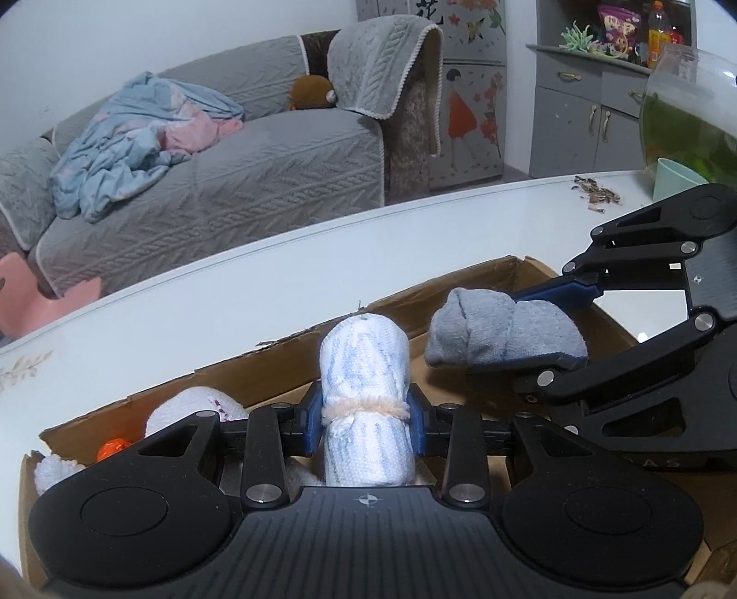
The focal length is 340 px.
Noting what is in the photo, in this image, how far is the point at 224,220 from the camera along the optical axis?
0.85 metres

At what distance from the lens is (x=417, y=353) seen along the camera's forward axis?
0.19m

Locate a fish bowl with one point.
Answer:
(691,114)

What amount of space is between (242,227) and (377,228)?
2.274 ft

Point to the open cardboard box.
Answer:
[436,299]

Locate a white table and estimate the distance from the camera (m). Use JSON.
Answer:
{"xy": [231, 295], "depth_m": 0.251}

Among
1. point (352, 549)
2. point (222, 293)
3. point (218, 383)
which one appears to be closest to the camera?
point (352, 549)

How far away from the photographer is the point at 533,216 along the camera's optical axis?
0.31m

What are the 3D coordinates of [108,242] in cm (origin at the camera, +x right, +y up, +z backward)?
(-70.9, 18.7, -72.0)

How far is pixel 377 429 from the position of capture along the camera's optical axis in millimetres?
100

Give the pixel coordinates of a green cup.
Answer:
(672, 177)

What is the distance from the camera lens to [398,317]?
181 mm

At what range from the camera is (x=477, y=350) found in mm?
134

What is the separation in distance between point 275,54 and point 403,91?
63.4cm

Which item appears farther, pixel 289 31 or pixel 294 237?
pixel 289 31

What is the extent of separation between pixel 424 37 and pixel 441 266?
2.861ft

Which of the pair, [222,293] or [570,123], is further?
[570,123]

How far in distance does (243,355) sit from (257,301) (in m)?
0.10

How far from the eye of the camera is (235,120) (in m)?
1.06

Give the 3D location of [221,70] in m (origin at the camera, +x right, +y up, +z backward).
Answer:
(-0.580, 0.943, -1.009)

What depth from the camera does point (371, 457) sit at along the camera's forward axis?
0.09 metres
